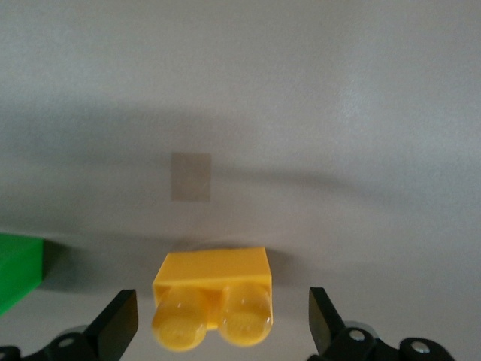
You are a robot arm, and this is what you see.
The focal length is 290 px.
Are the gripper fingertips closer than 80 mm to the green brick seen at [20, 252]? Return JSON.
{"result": false}
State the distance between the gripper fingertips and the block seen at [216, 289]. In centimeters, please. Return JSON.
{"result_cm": 1.2}
